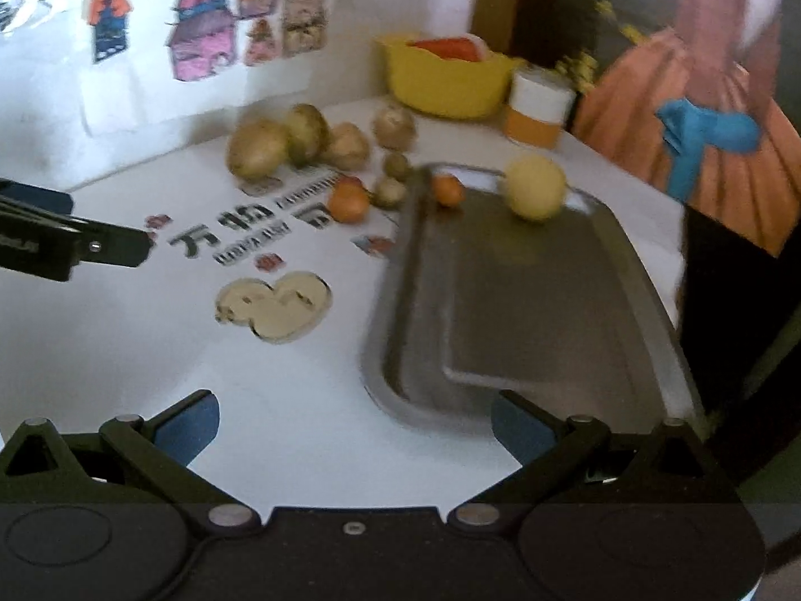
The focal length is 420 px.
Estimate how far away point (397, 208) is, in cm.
34.9
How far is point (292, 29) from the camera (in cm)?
42.3
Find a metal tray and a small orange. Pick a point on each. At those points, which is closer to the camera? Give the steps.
Metal tray: at (530, 310), depth ≈ 26.1 cm
Small orange: at (447, 189), depth ≈ 34.6 cm
Depths: 26.1 < 34.6
Closer to the camera: metal tray
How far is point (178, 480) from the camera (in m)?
0.063
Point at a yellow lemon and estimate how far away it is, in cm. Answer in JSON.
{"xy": [534, 185], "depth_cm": 32.2}
